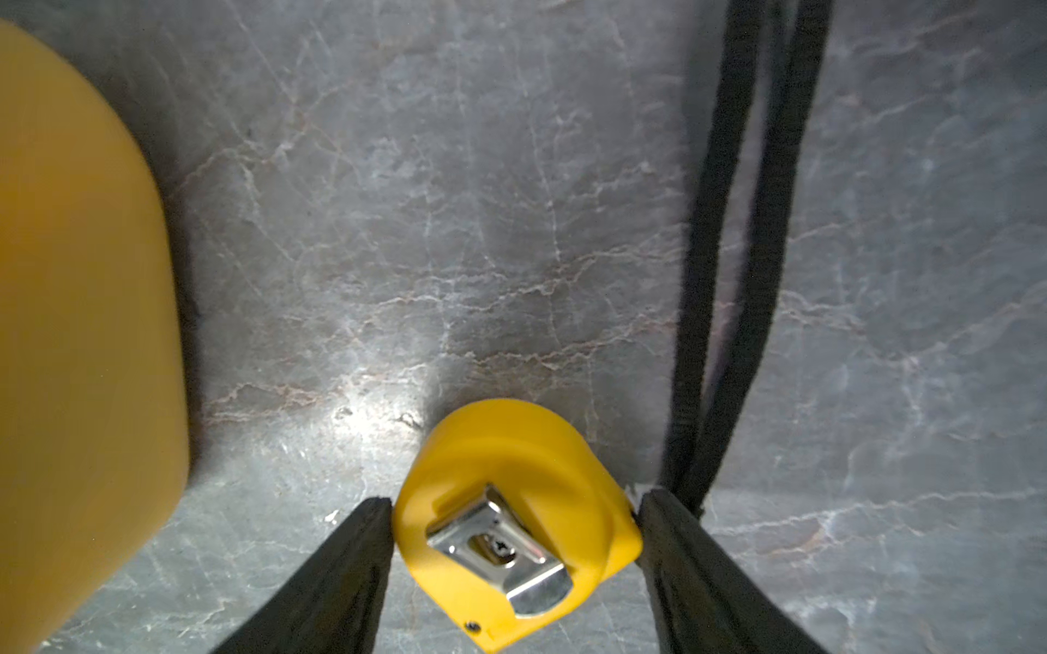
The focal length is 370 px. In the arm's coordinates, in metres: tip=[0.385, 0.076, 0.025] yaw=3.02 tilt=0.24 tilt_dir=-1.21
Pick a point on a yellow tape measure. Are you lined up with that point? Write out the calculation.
Yellow tape measure: pixel (509, 526)
Where the gripper would land: (517, 525)
Gap right in the image ≈ 0.000 m
Gap up in the image ≈ 0.011 m
Image right, in the arm's axes = (cos(yaw), sin(yaw)) = (cos(3.02), sin(3.02)) = (-0.993, 0.121)
Image up, in the arm's axes = (-sin(yaw), cos(yaw)) = (-0.121, -0.993)
Move = gap right × image right + gap up × image up = 0.000 × (-0.993, 0.121) + 0.011 × (-0.121, -0.993) = (-0.001, -0.011) m
New position = tip + move = (0.385, 0.076) + (-0.001, -0.011) = (0.384, 0.065) m
Length of the move = √((-0.001)² + (-0.011)²) = 0.011 m
Lined up (within 0.02 m)? 0.011 < 0.02, so yes
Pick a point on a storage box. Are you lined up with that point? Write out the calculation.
Storage box: pixel (84, 283)
Where the gripper would land: (517, 525)
Gap right in the image ≈ -0.091 m
Gap up in the image ≈ 0.058 m
Image right, in the arm's axes = (cos(yaw), sin(yaw)) = (cos(3.02), sin(3.02)) = (-0.993, 0.121)
Image up, in the arm's axes = (-sin(yaw), cos(yaw)) = (-0.121, -0.993)
Move = gap right × image right + gap up × image up = -0.091 × (-0.993, 0.121) + 0.058 × (-0.121, -0.993) = (0.083, -0.069) m
New position = tip + move = (0.385, 0.076) + (0.083, -0.069) = (0.468, 0.007) m
Length of the move = √(0.083² + (-0.069)²) = 0.108 m
Lined up (within 0.02 m)? 0.108 ≥ 0.02, so no
